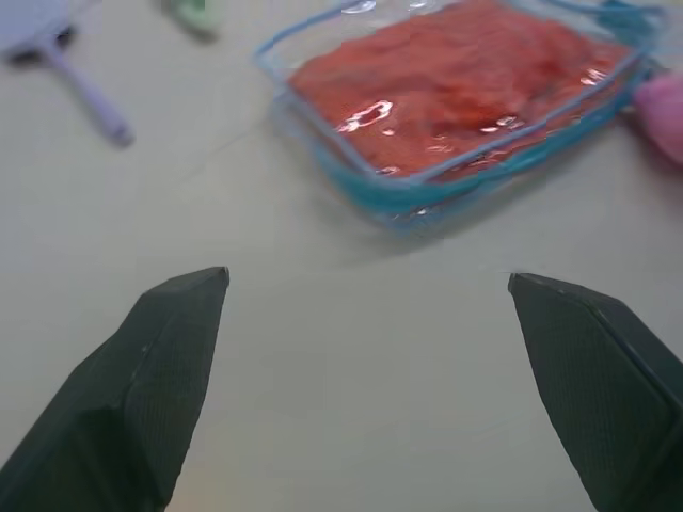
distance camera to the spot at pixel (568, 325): 7.7 centimetres
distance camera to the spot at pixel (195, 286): 8.2 centimetres
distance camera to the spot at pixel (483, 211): 24.5 centimetres
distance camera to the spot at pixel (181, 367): 7.2 centimetres
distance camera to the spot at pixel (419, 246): 23.8 centimetres
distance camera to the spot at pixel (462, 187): 22.5 centimetres
